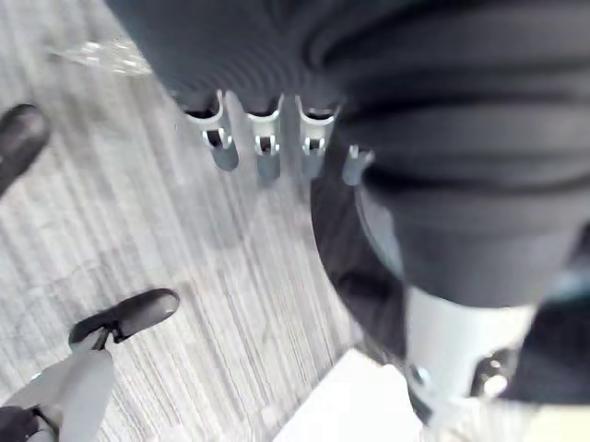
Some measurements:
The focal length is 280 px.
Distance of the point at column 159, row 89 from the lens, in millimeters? It's roughly 522 mm from the lens.
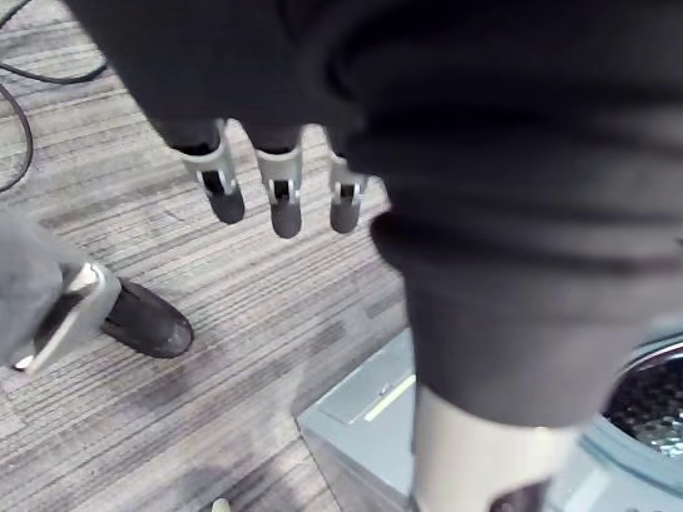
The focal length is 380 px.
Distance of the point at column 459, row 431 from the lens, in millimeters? It's roughly 69 mm from the lens.
